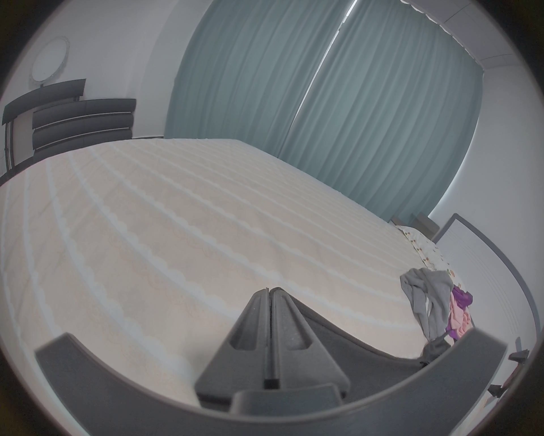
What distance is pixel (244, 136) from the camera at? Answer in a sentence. Pixel (244, 136) lies at roughly 53.1 inches from the camera.
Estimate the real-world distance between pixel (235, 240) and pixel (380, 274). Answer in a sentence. The estimated distance from pixel (380, 274) to pixel (235, 240) is 15.4 inches.
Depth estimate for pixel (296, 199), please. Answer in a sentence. Along the camera's viewing axis, pixel (296, 199) is 19.6 inches out.
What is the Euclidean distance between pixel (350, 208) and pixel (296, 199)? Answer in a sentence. distance from pixel (350, 208) to pixel (296, 199) is roughly 17.2 inches
